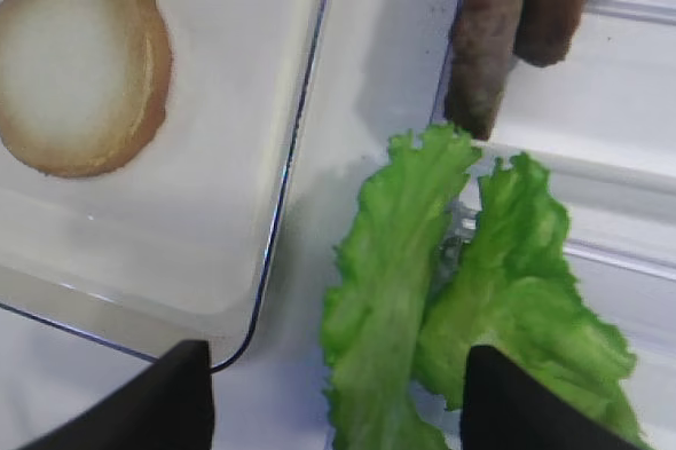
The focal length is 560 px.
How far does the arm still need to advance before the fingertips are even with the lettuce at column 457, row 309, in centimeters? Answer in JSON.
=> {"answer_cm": 5.3}
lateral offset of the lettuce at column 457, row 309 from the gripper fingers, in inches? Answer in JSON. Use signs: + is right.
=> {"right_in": 1.4}
